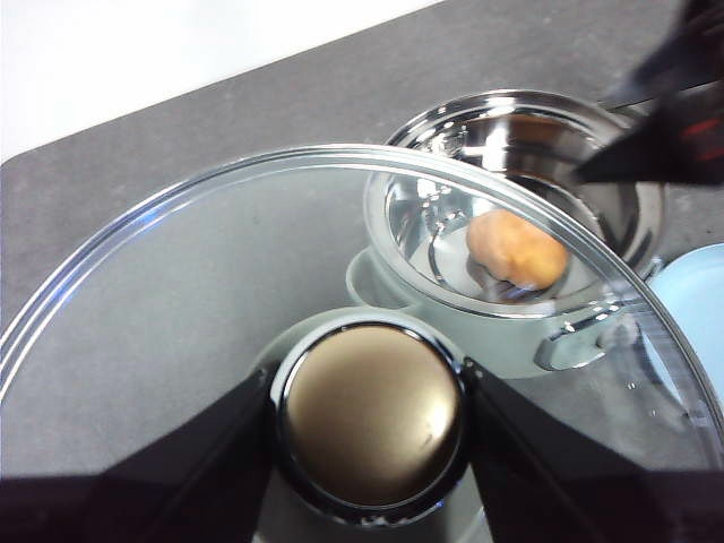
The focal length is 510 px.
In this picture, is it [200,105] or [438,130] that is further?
[200,105]

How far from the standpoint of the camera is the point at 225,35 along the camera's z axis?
74.0 centimetres

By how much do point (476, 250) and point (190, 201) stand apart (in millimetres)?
328

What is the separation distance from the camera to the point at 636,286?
6.51 inches

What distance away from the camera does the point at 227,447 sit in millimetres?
89

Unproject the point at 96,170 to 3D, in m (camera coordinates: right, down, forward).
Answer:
(-0.385, -0.144, 0.727)

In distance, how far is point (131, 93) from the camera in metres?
0.758

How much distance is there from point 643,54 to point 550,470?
0.749 m

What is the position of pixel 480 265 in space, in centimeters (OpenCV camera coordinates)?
(10.3, -0.6, 48.3)

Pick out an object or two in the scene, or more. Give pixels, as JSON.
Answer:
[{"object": "glass lid", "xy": [171, 294]}]

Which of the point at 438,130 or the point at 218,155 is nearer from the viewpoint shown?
the point at 438,130

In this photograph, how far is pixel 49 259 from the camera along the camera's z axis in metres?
0.646

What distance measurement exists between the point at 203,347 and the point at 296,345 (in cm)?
46.0

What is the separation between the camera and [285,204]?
615 mm

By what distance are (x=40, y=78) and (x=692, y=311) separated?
0.830 metres

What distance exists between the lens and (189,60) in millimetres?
750

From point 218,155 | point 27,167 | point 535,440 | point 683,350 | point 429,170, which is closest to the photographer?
point 535,440

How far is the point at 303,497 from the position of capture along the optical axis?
0.099 metres
